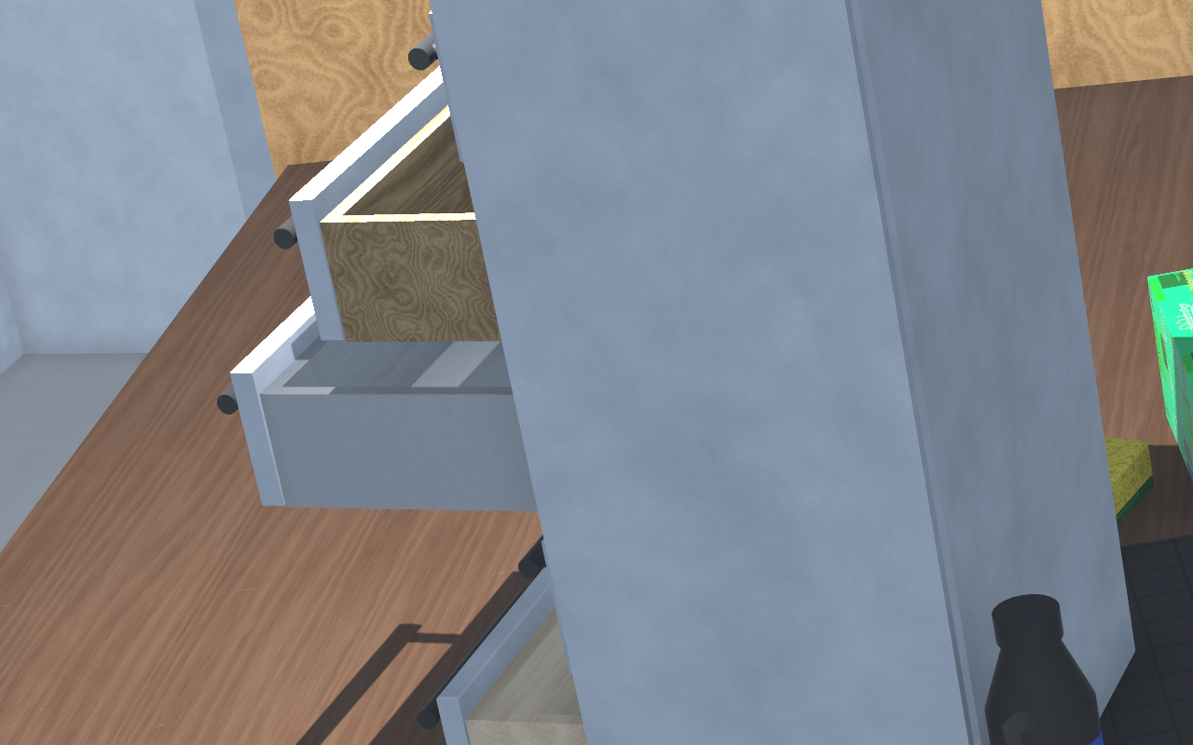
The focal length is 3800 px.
The spot at pixel (676, 658) appears at a camera distance of 1.8 meters.
Between the bottle near (1037, 680) and the spot at pixel (676, 658), the distance is 0.2 meters.
The spot at pixel (415, 80) is farther from the camera than the bottle near (1037, 680) by 1.1 meters.
Measured from the camera, the spot at pixel (609, 663) is 1.8 meters away.
Measured in 3D, the distance from the spot at pixel (1006, 694) to the spot at pixel (609, 663) is 0.2 meters.
From the camera's viewpoint, the farther of the spot at pixel (1006, 694) and the spot at pixel (1083, 131) is the spot at pixel (1083, 131).
distance from the spot at pixel (1083, 131) to the spot at pixel (415, 80) is roughly 0.5 meters
